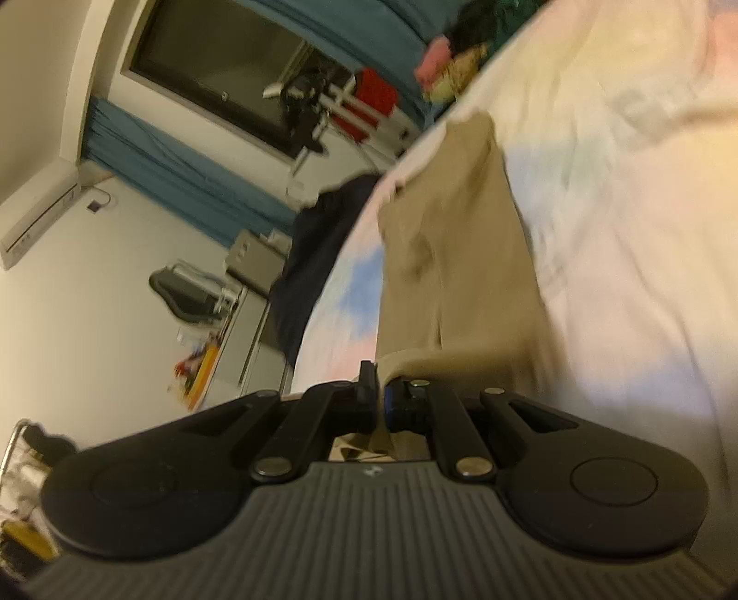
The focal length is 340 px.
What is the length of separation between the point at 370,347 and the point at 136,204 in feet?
7.42

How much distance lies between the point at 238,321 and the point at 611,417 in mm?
1532

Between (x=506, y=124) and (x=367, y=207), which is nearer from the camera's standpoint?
(x=506, y=124)

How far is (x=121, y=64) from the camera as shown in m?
1.35

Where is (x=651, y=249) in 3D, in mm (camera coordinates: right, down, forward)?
(212, -29, 198)

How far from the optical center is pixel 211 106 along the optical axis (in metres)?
1.73

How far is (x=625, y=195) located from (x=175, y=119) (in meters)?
2.25

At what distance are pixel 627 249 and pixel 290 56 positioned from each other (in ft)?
6.29

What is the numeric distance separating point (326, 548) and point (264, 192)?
2.21 metres

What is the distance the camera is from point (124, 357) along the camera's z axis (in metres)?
1.53

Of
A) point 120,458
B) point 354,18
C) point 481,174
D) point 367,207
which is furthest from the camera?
point 354,18

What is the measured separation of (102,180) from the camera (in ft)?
5.86

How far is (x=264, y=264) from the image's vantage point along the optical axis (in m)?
1.67

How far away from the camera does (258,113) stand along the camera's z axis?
1.78m

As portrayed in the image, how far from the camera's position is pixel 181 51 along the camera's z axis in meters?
1.45

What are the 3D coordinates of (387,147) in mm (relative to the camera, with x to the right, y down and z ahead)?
(51, -571, 1313)

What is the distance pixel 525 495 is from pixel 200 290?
7.074 feet

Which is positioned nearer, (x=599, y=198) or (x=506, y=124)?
(x=599, y=198)

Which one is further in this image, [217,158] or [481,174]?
[217,158]

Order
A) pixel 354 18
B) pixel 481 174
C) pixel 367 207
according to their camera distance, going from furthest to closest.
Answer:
pixel 354 18 → pixel 367 207 → pixel 481 174

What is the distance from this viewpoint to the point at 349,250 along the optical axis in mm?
789

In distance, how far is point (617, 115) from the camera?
27.0cm

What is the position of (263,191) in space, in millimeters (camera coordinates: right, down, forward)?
(-700, -608, 2030)
